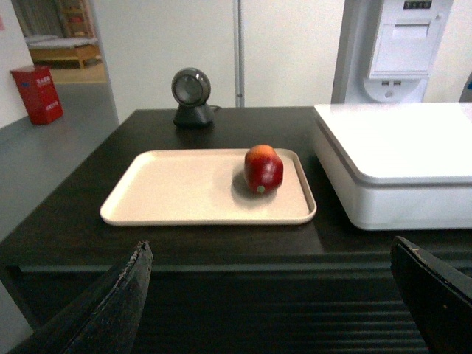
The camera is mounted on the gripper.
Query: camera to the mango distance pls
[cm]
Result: 42.6
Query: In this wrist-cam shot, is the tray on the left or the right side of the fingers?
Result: left
